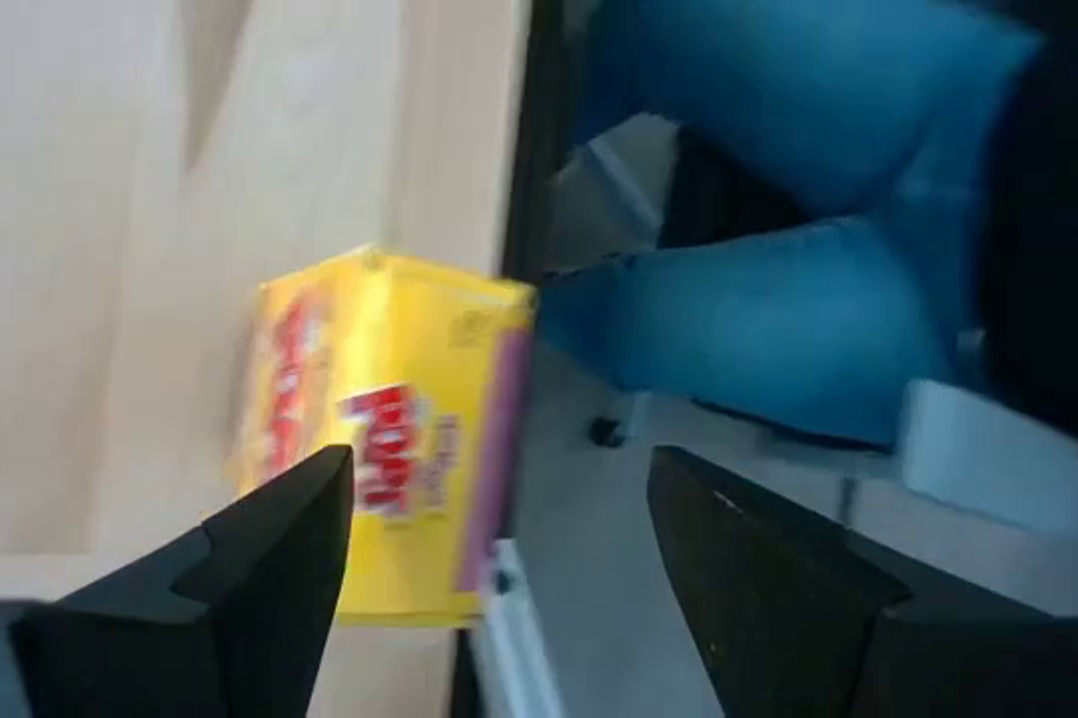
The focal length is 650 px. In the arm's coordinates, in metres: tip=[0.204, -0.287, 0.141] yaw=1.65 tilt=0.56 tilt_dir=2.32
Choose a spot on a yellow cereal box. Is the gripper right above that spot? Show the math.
Yellow cereal box: at (390, 437)
Spot straight below the gripper: (455, 459)
Offset right in the picture ≈ -0.014 m
Offset up in the picture ≈ 0.005 m
Picture right, in the arm's axes = (cos(yaw), sin(yaw)) = (cos(1.65), sin(1.65)) = (-0.079, 0.997)
Picture up, in the arm's axes = (-sin(yaw), cos(yaw)) = (-0.997, -0.079)
Move = offset right * picture right + offset up * picture up = -0.014 * (-0.079, 0.997) + 0.005 * (-0.997, -0.079) = (-0.004, -0.014) m
New position = tip + move = (0.204, -0.287) + (-0.004, -0.014) = (0.200, -0.301) m
Distance to move = sqrt((-0.004)^2 + (-0.014)^2) = 0.015 m
Lined up (within 0.02 m)? 0.015 < 0.02, so yes
